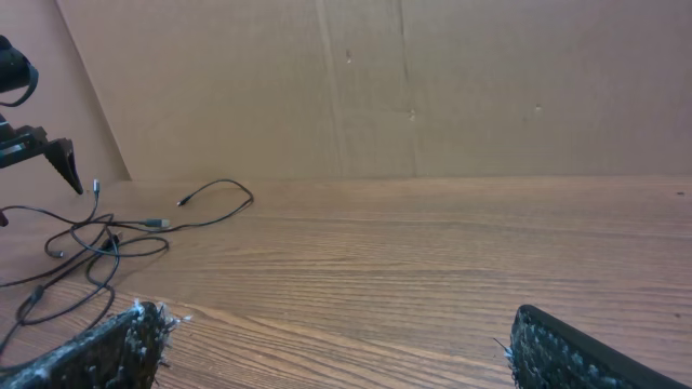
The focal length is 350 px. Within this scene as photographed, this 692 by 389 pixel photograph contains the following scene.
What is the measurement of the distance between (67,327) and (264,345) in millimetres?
274

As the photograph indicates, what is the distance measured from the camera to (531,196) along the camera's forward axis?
1.665 feet

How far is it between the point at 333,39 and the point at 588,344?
614 mm

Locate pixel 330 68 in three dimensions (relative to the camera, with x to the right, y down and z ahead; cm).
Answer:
(-2.3, -22.4, 62.9)

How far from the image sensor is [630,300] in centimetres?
31.0

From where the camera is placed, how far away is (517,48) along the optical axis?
0.506 metres

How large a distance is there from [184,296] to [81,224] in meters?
0.475

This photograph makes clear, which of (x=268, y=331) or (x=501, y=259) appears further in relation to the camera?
(x=501, y=259)

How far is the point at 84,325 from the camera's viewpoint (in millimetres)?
425

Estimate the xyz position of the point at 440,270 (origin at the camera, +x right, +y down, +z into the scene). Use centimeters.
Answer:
(11.1, 8.8, 39.8)

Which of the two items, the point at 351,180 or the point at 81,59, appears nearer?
the point at 351,180

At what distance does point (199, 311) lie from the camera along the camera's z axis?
409 millimetres

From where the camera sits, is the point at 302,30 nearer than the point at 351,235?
No

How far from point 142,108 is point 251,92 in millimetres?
346

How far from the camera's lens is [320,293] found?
0.401 m

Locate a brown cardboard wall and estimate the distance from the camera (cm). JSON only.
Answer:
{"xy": [378, 86], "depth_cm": 60.9}

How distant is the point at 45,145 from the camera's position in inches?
17.67

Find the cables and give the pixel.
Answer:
(103,231)

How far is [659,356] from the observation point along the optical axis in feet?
0.858
